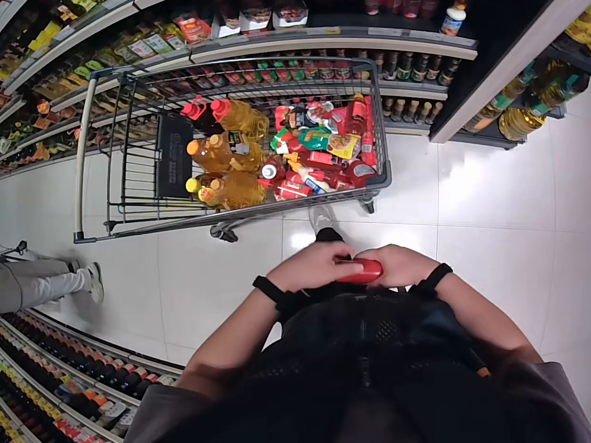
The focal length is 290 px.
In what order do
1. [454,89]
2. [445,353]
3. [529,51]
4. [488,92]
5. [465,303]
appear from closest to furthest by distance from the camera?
[445,353] < [465,303] < [529,51] < [488,92] < [454,89]

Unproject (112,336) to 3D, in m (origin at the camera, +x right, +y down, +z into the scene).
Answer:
(-1.598, 0.938, 1.998)

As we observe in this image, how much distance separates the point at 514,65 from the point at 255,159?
34.11 inches

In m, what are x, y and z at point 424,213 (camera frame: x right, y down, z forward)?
(0.657, -0.045, 1.397)

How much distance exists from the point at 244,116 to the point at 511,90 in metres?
0.888

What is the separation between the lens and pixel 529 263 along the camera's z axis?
1.250 m

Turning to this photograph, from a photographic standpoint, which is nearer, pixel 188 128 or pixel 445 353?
pixel 445 353

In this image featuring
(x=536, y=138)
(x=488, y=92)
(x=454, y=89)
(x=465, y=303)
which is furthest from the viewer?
(x=536, y=138)

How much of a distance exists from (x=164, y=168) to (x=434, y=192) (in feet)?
4.132

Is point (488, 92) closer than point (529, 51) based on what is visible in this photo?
No

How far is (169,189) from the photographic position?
856mm

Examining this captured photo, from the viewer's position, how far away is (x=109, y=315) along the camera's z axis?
80.06 inches

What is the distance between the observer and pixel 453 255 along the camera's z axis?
1337 millimetres

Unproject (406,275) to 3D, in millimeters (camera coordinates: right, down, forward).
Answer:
(193, 95, 478)

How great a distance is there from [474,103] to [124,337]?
9.089 feet

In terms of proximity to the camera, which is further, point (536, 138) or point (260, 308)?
point (536, 138)

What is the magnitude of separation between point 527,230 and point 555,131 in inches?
29.02

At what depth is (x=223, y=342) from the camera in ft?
1.333

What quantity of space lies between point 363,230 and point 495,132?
884mm

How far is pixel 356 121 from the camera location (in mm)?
810

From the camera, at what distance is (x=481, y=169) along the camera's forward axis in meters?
1.353

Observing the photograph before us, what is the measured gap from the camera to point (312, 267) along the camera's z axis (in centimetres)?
47.5

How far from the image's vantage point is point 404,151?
1.416 m
